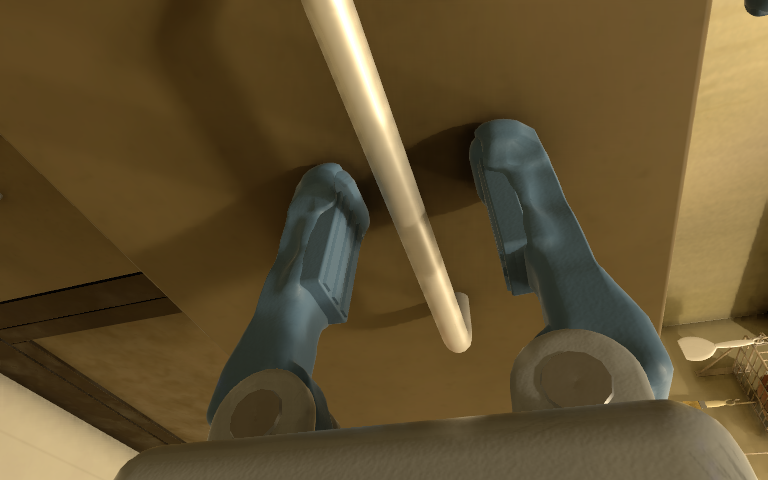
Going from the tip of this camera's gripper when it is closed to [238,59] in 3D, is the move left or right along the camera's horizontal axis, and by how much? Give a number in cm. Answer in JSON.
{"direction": "left", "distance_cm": 4.2}

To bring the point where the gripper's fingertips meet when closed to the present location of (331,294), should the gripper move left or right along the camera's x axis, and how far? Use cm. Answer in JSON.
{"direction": "left", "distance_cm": 2.0}

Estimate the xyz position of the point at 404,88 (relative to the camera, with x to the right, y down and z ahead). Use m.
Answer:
(0.005, -0.036, 0.107)

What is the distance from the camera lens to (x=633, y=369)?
0.198 ft

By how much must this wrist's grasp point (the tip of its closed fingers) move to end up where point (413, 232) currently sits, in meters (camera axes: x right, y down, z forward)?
(-0.002, 0.015, -0.018)

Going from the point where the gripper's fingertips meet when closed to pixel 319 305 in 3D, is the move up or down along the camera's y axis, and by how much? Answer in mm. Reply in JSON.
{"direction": "down", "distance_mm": 31}

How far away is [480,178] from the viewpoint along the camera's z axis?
103mm

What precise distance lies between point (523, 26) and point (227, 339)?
0.517ft

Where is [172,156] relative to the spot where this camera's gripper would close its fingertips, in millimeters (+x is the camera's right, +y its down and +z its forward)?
(-67, -7, 2)

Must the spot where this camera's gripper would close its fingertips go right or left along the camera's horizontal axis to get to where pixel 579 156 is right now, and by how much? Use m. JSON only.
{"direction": "right", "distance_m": 0.042}

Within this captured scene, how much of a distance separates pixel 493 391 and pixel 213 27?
0.594 ft

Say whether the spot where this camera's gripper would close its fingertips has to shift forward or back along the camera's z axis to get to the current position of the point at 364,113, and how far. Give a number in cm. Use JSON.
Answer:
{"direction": "back", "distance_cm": 3.8}

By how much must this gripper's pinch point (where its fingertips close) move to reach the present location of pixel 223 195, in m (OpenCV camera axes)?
(-0.056, 0.003, 0.011)

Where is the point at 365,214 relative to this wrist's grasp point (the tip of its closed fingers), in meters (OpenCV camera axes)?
(-0.014, 0.009, 0.002)

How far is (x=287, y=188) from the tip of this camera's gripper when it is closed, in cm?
3.7

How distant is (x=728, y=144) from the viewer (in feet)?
3.347

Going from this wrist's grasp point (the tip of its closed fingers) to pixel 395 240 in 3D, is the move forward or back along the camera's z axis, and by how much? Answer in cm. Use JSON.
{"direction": "forward", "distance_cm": 2.0}

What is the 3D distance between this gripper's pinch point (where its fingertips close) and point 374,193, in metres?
0.014

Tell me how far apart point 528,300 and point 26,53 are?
0.160m

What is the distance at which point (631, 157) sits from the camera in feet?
0.384
